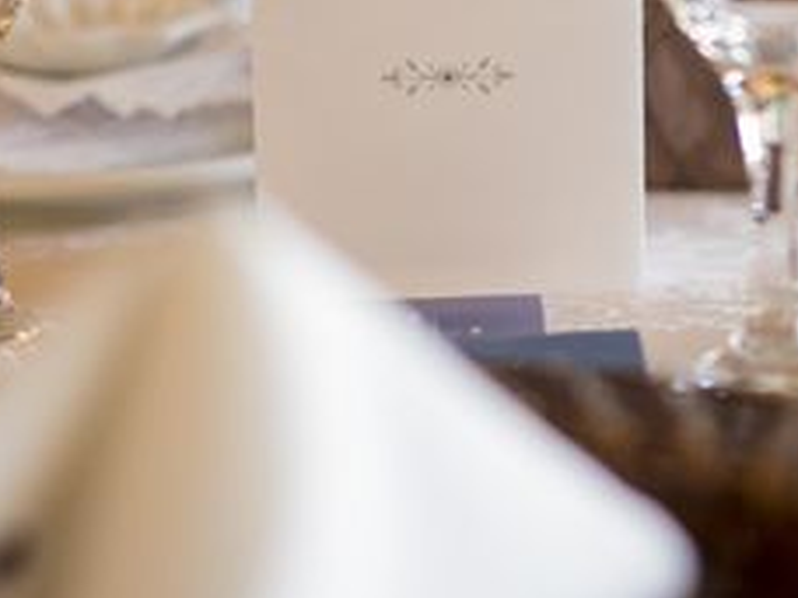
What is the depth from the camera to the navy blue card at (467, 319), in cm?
108.1
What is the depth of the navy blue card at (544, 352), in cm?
102.1
